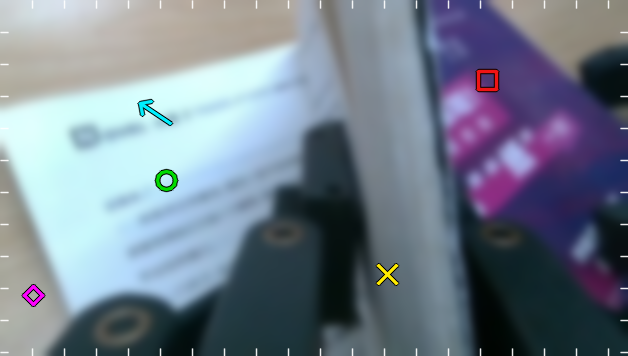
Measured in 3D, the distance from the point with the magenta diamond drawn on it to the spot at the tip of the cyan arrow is 6.0 centimetres.
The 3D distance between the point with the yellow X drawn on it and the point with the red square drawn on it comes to 12.3 centimetres.
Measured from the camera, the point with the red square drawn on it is 16.9 centimetres away.
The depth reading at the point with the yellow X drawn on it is 7.0 centimetres.
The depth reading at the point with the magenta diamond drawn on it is 11.1 centimetres.
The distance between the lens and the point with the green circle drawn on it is 13.3 centimetres.
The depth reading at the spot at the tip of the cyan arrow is 14.2 centimetres.
